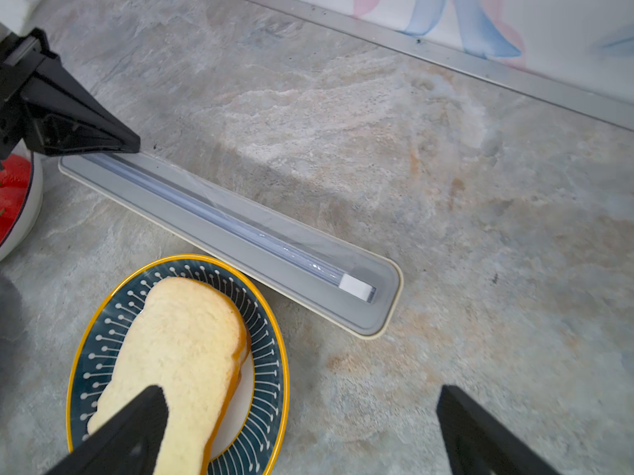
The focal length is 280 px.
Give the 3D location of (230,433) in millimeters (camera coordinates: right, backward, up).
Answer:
(-76, -236, -158)

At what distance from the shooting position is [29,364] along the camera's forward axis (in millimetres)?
295

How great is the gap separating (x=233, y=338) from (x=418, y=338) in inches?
6.04

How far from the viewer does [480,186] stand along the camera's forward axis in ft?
0.865

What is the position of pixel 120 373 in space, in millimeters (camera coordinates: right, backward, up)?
(-169, -231, -109)

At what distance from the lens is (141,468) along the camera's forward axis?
7.9 cm

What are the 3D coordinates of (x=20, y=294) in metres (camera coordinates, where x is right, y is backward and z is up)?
(-0.361, -0.323, -0.065)

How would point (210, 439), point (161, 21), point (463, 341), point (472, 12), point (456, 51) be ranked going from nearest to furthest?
point (210, 439) < point (463, 341) < point (472, 12) < point (456, 51) < point (161, 21)

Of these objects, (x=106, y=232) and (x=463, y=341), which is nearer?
(x=463, y=341)

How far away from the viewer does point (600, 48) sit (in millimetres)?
257

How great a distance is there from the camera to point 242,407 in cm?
23.7

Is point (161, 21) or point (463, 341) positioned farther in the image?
point (161, 21)

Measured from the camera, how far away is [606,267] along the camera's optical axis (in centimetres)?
23.0

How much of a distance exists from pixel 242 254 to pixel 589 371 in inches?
10.83

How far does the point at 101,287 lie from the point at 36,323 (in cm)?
9.0

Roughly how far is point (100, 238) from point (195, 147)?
0.153 meters

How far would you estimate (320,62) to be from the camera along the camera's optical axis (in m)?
0.336

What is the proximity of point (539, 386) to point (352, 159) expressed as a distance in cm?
23.9

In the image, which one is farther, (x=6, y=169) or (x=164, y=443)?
(x=6, y=169)

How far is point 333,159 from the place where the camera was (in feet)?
0.984

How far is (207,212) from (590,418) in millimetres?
327

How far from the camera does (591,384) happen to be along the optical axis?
211 mm

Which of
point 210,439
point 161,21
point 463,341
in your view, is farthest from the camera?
point 161,21
